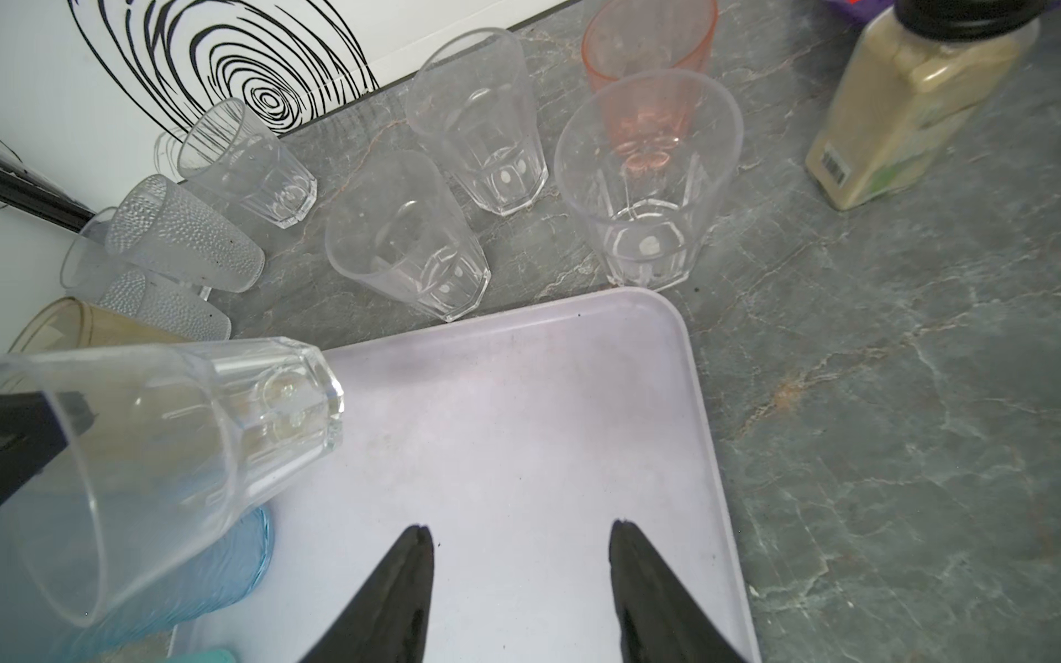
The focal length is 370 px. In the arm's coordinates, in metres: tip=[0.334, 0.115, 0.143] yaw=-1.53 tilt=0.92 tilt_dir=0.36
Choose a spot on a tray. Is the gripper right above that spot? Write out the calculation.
Tray: at (525, 422)
Spot straight below the gripper: (603, 512)
Gap right in the image ≈ -0.046 m
Gap up in the image ≈ 0.049 m
Image right, in the arm's axes = (cos(yaw), sin(yaw)) = (cos(-1.53), sin(-1.53)) = (0.041, -0.999)
Image up, in the arm's axes = (-sin(yaw), cos(yaw)) = (0.999, 0.041)
Move = gap right × image right + gap up × image up = -0.046 × (0.041, -0.999) + 0.049 × (0.999, 0.041) = (0.047, 0.048) m
Target = tip + move = (0.334, 0.115) + (0.047, 0.048) = (0.381, 0.163) m
Distance to move = √(0.047² + 0.048²) = 0.067 m
Lined up (within 0.02 m)? 0.067 ≥ 0.02, so no
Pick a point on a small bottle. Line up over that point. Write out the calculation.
Small bottle: at (937, 51)
Spot straight below the gripper: (603, 512)
Gap right in the image ≈ 0.154 m
Gap up in the image ≈ 0.154 m
Image right, in the arm's axes = (cos(yaw), sin(yaw)) = (cos(-1.53), sin(-1.53)) = (0.041, -0.999)
Image up, in the arm's axes = (-sin(yaw), cos(yaw)) = (0.999, 0.041)
Move = gap right × image right + gap up × image up = 0.154 × (0.041, -0.999) + 0.154 × (0.999, 0.041) = (0.160, -0.148) m
Target = tip + move = (0.334, 0.115) + (0.160, -0.148) = (0.494, -0.033) m
Distance to move = √(0.160² + (-0.148)²) = 0.218 m
Lined up already (within 0.02 m)? 0.218 ≥ 0.02, so no
